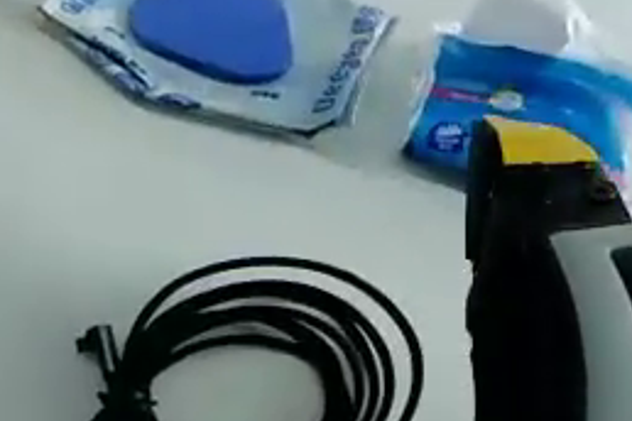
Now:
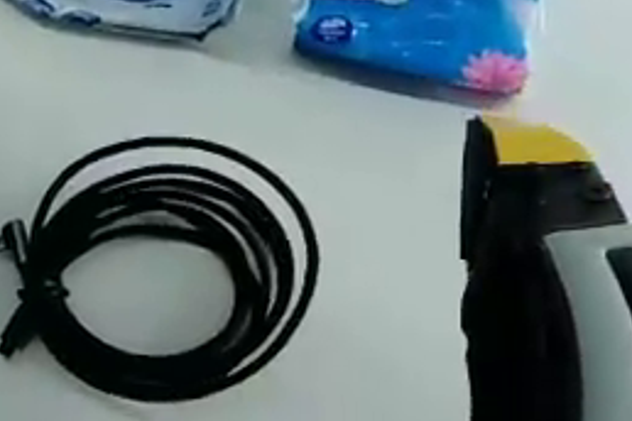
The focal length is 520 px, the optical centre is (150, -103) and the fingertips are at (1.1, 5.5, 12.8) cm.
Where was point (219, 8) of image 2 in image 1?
[333, 106]
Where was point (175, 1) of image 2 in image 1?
[282, 91]
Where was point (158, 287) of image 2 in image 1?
[248, 397]
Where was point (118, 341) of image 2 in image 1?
out of view
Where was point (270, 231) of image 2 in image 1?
[371, 348]
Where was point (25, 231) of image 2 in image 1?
[115, 340]
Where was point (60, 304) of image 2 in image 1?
[147, 415]
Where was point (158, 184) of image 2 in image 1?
[262, 300]
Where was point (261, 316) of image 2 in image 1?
out of view
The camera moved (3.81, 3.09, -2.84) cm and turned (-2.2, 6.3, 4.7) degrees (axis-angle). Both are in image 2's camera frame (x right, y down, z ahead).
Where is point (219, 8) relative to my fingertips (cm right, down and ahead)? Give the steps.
Match in image 1: (333, 106)
Lens distortion: too large to triangulate
Depth by eye ≈ 28.7 cm
Right of the camera ≈ 3.9 cm
Down from the camera ≈ 6.3 cm
Offset = (right, down, depth) - fingertips = (3.9, 6.3, 28.7) - (1.1, 5.5, 12.8) = (2.8, 0.8, 15.9) cm
Between the fingers? no
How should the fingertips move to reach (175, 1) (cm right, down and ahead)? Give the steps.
Match in image 1: (282, 91)
Lens distortion: too large to triangulate
Depth by eye ≈ 31.6 cm
Right of the camera = (x - centre x) · depth / focal length = (175 - 150) · 31.6 / 520 = 1.5 cm
Down from the camera = (y - centre y) · depth / focal length = (1 - (-103)) · 31.6 / 520 = 6.3 cm
Offset = (right, down, depth) - fingertips = (1.5, 6.3, 31.6) - (1.1, 5.5, 12.8) = (0.4, 0.8, 18.8) cm
Between the fingers? no
